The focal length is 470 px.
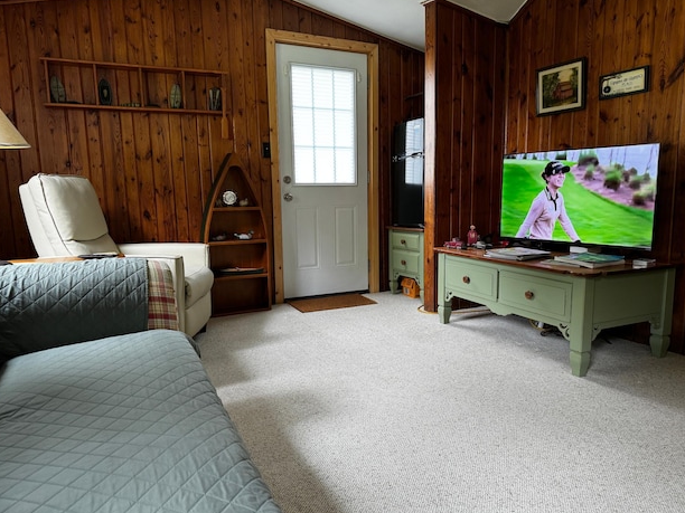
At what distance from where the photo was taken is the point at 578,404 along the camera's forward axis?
1998mm

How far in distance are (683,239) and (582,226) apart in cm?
50

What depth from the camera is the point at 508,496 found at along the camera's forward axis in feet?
4.58

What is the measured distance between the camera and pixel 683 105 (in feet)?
8.18

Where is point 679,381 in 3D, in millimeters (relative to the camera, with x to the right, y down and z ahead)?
(1599, 594, 2216)

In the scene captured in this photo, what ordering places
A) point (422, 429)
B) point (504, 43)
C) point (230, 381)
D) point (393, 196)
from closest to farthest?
point (422, 429) → point (230, 381) → point (504, 43) → point (393, 196)

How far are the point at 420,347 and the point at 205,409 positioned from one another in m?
1.85

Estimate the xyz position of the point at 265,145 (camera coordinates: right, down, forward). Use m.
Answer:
(-0.62, -0.89, 3.80)

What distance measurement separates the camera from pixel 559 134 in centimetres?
317

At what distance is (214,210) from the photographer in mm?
3478

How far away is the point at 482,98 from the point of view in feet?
11.5

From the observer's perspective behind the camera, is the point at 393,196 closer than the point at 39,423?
No

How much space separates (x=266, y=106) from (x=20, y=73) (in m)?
1.65

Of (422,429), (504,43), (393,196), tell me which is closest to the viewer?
(422,429)

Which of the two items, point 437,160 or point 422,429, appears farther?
point 437,160

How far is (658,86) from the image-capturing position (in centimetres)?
259

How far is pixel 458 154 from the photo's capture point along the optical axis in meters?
3.48

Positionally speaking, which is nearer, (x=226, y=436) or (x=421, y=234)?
(x=226, y=436)

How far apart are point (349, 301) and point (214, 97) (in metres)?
1.94

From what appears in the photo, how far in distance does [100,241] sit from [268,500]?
102 inches

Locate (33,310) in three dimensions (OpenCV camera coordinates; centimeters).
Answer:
(-102, 18, 156)

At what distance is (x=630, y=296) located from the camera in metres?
2.39

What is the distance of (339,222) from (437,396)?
230cm
